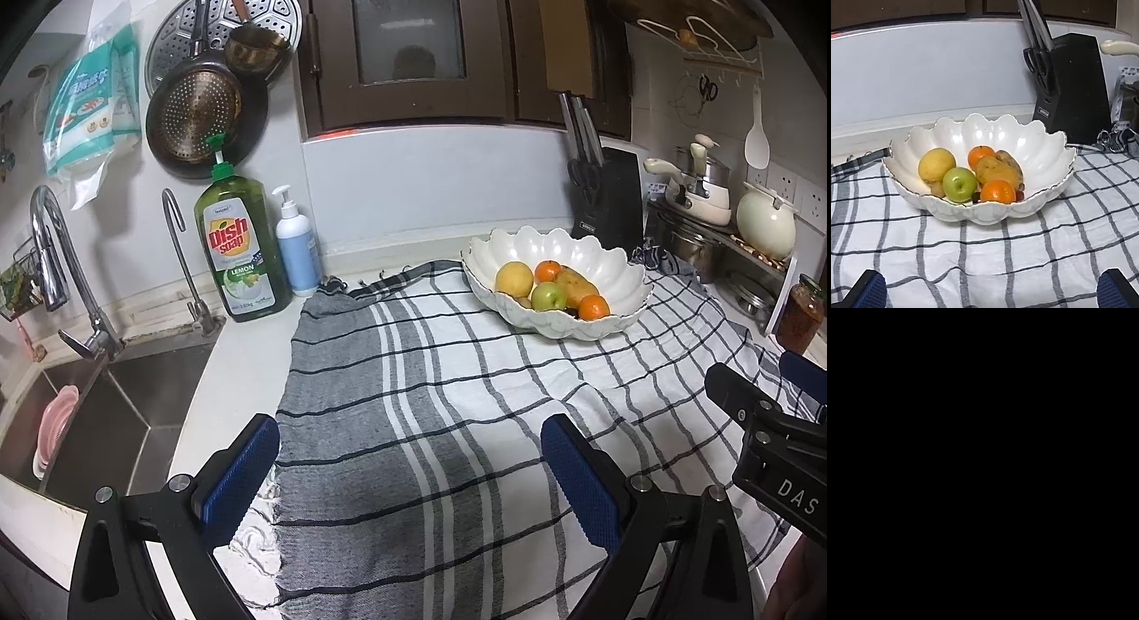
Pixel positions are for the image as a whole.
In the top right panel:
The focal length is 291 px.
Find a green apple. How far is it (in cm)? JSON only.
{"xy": [959, 182], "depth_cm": 39.1}
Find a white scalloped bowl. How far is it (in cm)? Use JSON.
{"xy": [1034, 149], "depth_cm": 50.0}
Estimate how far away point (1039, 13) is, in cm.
41.7
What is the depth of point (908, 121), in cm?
57.9
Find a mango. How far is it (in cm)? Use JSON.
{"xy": [998, 168], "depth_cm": 41.6}
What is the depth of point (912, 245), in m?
0.349
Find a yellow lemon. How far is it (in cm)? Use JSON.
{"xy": [936, 163], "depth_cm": 41.9}
